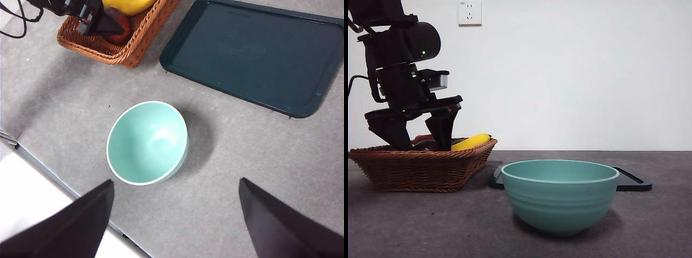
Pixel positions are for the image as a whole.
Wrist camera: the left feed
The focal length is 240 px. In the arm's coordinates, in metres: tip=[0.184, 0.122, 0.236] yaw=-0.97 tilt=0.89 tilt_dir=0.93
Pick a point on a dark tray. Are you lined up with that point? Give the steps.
Dark tray: at (252, 51)
Where the gripper would land if it went straight down: (239, 223)
Gap right in the image: about 0.050 m
Gap up in the image: about 0.250 m
Image right, in the arm's axes = (cos(yaw), sin(yaw)) = (cos(-0.97), sin(-0.97)) = (0.565, -0.825)
Image up, in the arm's axes = (-sin(yaw), cos(yaw)) = (0.825, 0.565)
Move = gap right * image right + gap up * image up = 0.050 * (0.565, -0.825) + 0.250 * (0.825, 0.565) = (0.234, 0.100) m
New position = tip + move = (0.184, 0.122) + (0.234, 0.100) = (0.418, 0.222) m
Length of the move = sqrt(0.234^2 + 0.100^2) = 0.254 m
Lined up (within 0.02 m)? 0.254 >= 0.02, so no
